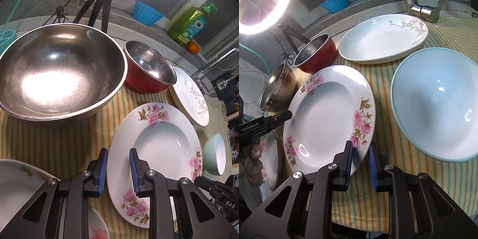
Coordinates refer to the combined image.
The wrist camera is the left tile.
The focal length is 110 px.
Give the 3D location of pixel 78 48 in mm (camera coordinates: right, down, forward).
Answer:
(-52, -91, 117)

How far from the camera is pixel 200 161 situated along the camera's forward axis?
15.0 cm

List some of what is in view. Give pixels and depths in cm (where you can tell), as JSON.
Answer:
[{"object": "large steel bowl", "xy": [58, 73]}, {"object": "blue ribbed cup", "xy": [146, 13]}, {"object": "yellow striped cloth", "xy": [34, 139], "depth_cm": 9.9}, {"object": "tap", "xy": [221, 61]}, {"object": "green soap bottle", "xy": [188, 24]}, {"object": "smaller red bowl", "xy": [148, 67], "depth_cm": 19.2}]

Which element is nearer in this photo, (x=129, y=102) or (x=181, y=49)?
(x=129, y=102)

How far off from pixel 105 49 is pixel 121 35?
0.24 meters

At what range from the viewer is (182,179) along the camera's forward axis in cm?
6.5

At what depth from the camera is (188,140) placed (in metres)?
0.16

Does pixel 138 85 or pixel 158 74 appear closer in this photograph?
pixel 138 85

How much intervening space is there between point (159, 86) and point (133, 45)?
0.286 feet

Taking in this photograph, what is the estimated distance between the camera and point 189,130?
0.552 ft

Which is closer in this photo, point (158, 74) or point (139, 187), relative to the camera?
point (139, 187)

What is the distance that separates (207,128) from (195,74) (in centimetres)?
18.0

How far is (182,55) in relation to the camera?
350 millimetres

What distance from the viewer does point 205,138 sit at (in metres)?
0.24

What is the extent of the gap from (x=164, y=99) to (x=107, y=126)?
0.13 m

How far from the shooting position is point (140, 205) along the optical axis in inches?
3.91

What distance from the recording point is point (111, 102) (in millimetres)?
153

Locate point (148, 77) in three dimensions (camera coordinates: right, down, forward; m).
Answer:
(0.037, -0.053, 0.132)
